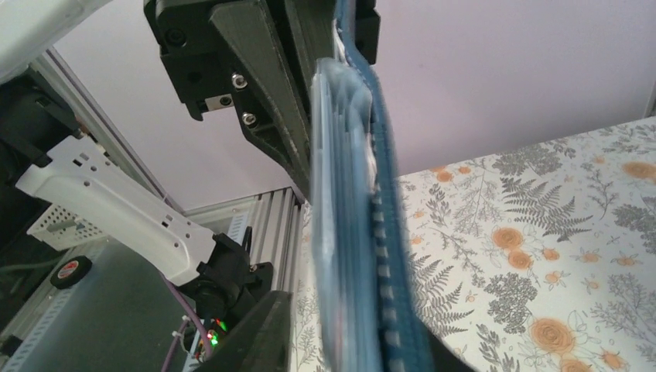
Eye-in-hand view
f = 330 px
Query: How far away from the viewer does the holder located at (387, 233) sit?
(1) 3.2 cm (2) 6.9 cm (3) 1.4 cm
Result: 2
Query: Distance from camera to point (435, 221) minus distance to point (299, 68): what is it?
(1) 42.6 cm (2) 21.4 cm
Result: 1
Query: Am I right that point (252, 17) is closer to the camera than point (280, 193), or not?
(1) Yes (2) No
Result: 1
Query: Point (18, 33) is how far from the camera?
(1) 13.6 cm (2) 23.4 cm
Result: 2
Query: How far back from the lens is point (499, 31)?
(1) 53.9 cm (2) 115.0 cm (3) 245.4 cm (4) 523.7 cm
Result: 1
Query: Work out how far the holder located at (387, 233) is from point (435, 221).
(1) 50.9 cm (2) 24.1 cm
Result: 1
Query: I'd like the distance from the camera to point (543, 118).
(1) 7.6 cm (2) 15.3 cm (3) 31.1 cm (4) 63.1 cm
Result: 4
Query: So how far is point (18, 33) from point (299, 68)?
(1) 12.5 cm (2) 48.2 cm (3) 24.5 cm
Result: 3
